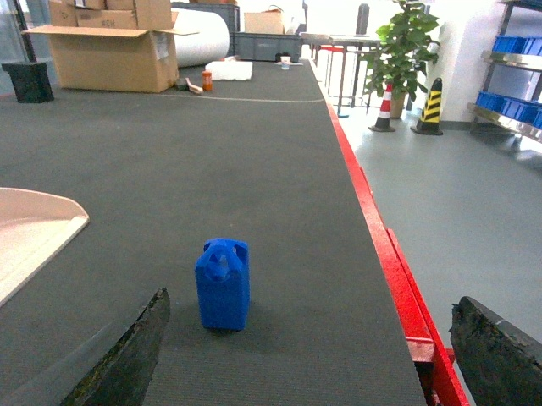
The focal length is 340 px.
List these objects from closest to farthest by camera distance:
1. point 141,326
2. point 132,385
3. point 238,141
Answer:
point 132,385, point 141,326, point 238,141

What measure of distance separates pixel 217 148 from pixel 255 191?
270mm

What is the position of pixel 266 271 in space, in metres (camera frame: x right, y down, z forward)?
(-0.013, 0.079, 0.434)

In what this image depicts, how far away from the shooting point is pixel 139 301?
0.382 meters

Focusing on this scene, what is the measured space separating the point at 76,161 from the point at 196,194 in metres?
0.336

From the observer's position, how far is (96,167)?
731 mm

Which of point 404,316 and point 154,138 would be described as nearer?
point 404,316

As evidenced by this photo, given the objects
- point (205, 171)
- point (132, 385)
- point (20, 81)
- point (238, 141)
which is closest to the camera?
point (132, 385)

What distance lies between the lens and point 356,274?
1.422 ft

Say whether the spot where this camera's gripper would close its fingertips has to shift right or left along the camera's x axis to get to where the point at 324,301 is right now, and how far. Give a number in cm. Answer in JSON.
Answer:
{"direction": "right", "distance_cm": 4.6}

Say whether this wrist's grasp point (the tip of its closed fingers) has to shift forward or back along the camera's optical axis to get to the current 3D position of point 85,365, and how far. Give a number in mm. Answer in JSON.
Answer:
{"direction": "back", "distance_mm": 28}

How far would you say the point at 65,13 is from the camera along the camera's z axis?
1352 millimetres

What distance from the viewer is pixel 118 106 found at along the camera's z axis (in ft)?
4.015

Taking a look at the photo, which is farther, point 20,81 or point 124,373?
point 20,81

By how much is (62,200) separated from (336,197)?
462mm

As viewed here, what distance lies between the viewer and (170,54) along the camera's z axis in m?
1.550

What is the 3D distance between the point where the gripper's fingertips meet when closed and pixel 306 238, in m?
0.410

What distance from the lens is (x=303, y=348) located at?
1.089ft

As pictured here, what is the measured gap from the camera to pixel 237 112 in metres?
1.199

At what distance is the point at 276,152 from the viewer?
2.815 feet

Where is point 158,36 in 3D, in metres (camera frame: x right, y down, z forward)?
(-0.493, -0.727, 1.415)

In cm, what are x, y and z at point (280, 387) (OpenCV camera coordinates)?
(0.4, 15.6, 29.6)

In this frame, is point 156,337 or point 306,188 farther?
point 306,188

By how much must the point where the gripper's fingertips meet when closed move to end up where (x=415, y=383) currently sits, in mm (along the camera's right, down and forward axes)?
(114, 132, 199)

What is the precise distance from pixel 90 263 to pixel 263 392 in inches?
11.45

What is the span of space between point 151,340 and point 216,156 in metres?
0.770

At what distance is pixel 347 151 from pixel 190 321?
0.711 m
